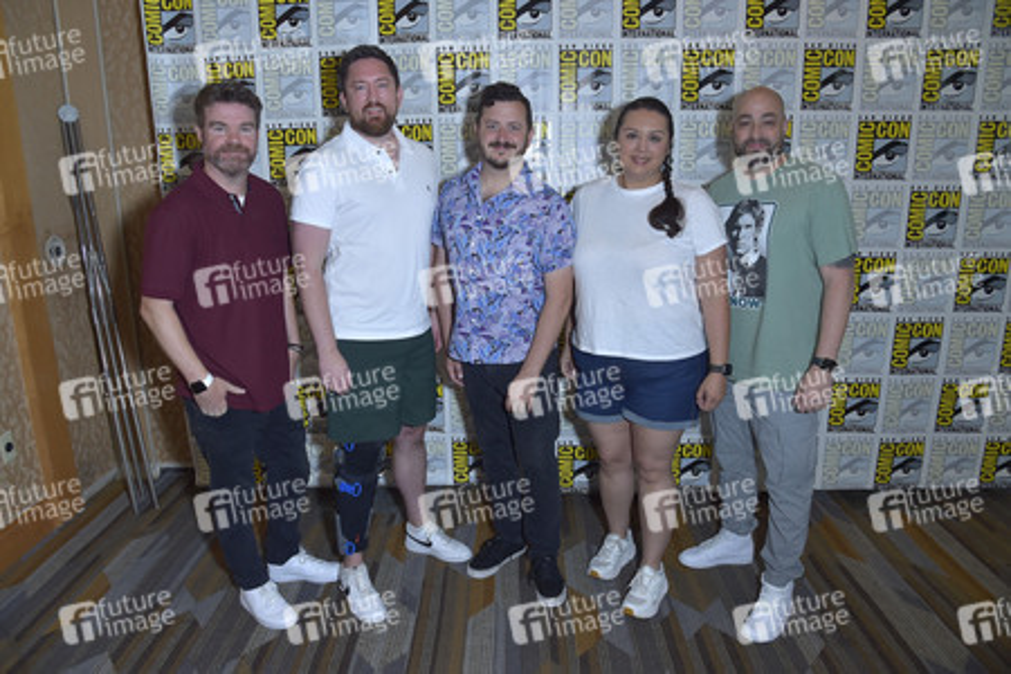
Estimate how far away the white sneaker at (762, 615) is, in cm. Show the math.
Edge pixels: (788, 583), (757, 643)
Actual span across the line of sight ≈ 22.8 cm
Span in pixels = √((788 − 757)² + (643 − 583)²) = 68 px
Focal length ≈ 670 px
Distance from the camera = focal length × actual span / span in pixels = 670 × 22.8 / 68 = 224.6 cm
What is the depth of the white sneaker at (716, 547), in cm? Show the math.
Edge pixels: (678, 556), (754, 548)
Actual span across the line of sight ≈ 29.4 cm
Span in pixels = √((754 − 678)² + (556 − 548)²) = 76 px
Distance from the camera = focal length × actual span / span in pixels = 670 × 29.4 / 76 = 259.2 cm
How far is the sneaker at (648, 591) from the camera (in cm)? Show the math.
Edge pixels: (661, 564), (636, 618)
Actual span across the line of sight ≈ 21.1 cm
Span in pixels = √((661 − 636)² + (618 − 564)²) = 60 px
Distance from the camera = focal length × actual span / span in pixels = 670 × 21.1 / 60 = 235.6 cm
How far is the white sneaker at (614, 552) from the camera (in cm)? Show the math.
Edge pixels: (629, 529), (598, 579)
Actual span across the line of sight ≈ 22.3 cm
Span in pixels = √((629 − 598)² + (579 − 529)²) = 59 px
Distance from the camera = focal length × actual span / span in pixels = 670 × 22.3 / 59 = 253.2 cm
